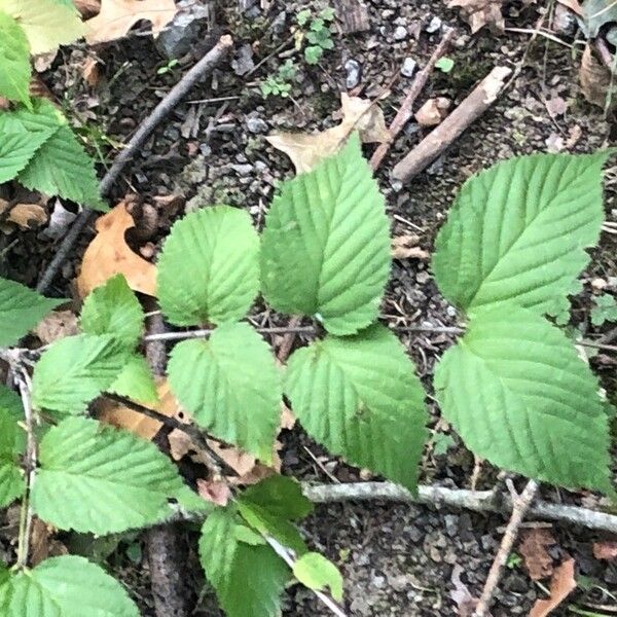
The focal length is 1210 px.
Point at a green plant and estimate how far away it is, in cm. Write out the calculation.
Pixel: (315, 33)
Edges: (312, 64), (317, 12)
Size in the image = sqrt((317 - 312)**2 + (64 - 12)**2) = 52 px
Actual size ~ 2.3 cm
Depth = focal length * actual size / size in the image = 1210 * 2.3 / 52 = 53.5 cm
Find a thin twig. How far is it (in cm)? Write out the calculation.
Pixel: (135, 148)
Edges: (36, 288), (225, 35)
Size in the image = sqrt((225 - 36)**2 + (288 - 35)**2) = 316 px
Actual size ~ 14.3 cm
Depth = focal length * actual size / size in the image = 1210 * 14.3 / 316 = 54.8 cm
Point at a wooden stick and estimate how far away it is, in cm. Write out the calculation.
Pixel: (411, 100)
Edges: (372, 168), (451, 29)
Size in the image = sqrt((451 - 372)**2 + (168 - 29)**2) = 160 px
Actual size ~ 7.1 cm
Depth = focal length * actual size / size in the image = 1210 * 7.1 / 160 = 53.7 cm
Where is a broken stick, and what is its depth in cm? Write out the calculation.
Pixel: (452, 125)
Edges: (396, 179), (510, 69)
Size in the image = sqrt((510 - 396)**2 + (179 - 69)**2) = 158 px
Actual size ~ 6.9 cm
Depth = focal length * actual size / size in the image = 1210 * 6.9 / 158 = 52.8 cm
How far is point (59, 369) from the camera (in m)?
0.406
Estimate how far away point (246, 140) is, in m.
0.544
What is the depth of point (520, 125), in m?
0.526
